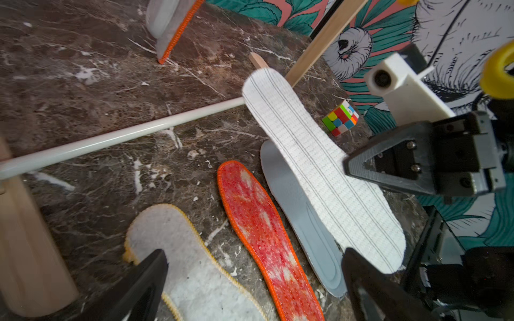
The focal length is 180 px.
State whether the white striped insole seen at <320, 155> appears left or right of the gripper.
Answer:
right
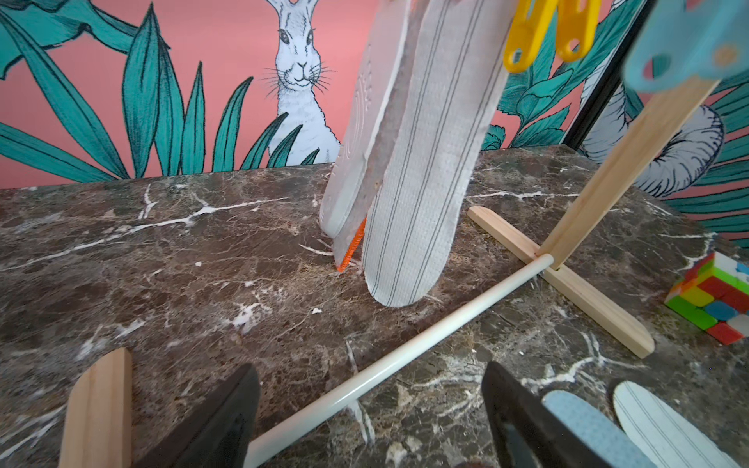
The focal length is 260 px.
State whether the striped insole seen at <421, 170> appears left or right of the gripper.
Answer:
right
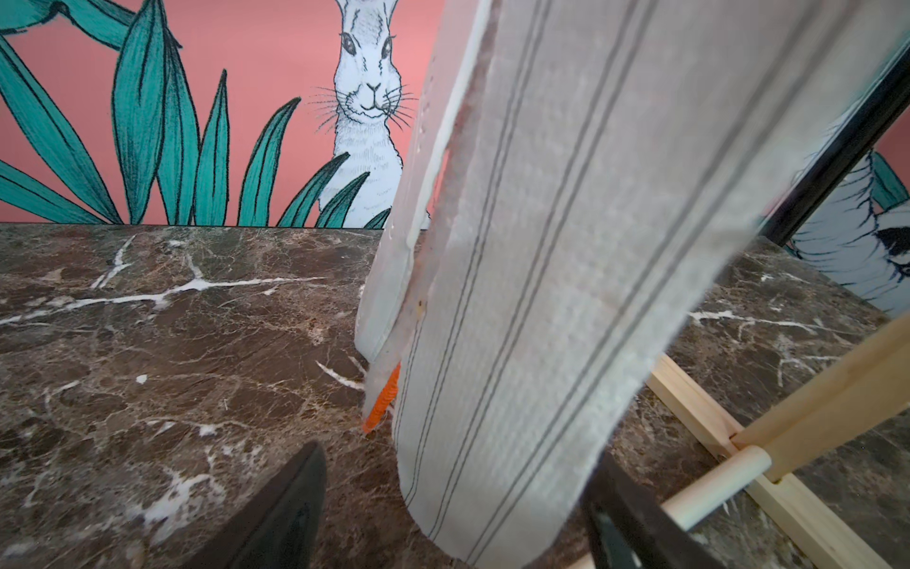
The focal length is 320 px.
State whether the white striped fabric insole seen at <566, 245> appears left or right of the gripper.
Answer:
right
